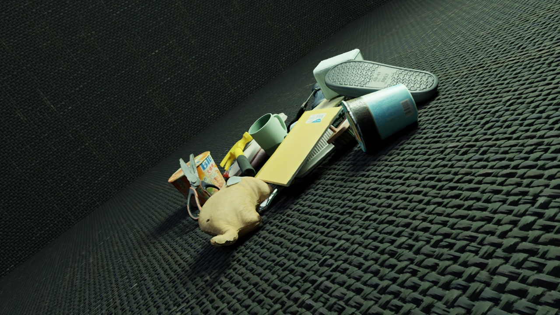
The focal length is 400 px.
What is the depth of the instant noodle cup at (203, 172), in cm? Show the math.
Edges: (173, 186), (210, 151)
Physical size across the line of sight: about 15.1 cm
Size in the image = sqrt((210 - 173)^2 + (186 - 151)^2) = 51 px
Distance from the camera = focal length * physical size / size in the image = 400 * 15.1 / 51 = 118.4 cm
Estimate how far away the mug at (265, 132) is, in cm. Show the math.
Edges: (257, 144), (283, 120)
Physical size across the line of sight: about 10.0 cm
Size in the image = sqrt((283 - 257)^2 + (144 - 120)^2) = 35 px
Distance from the camera = focal length * physical size / size in the image = 400 * 10.0 / 35 = 114.3 cm
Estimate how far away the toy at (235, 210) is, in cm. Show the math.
Edges: (210, 243), (270, 186)
Physical size across the line of sight: about 16.6 cm
Size in the image = sqrt((270 - 210)^2 + (243 - 186)^2) = 83 px
Distance from the camera = focal length * physical size / size in the image = 400 * 16.6 / 83 = 80.0 cm
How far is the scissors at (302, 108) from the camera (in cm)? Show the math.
Edges: (318, 86), (289, 131)
Physical size across the line of sight: about 16.4 cm
Size in the image = sqrt((318 - 289)^2 + (131 - 86)^2) = 54 px
Distance from the camera = focal length * physical size / size in the image = 400 * 16.4 / 54 = 121.5 cm
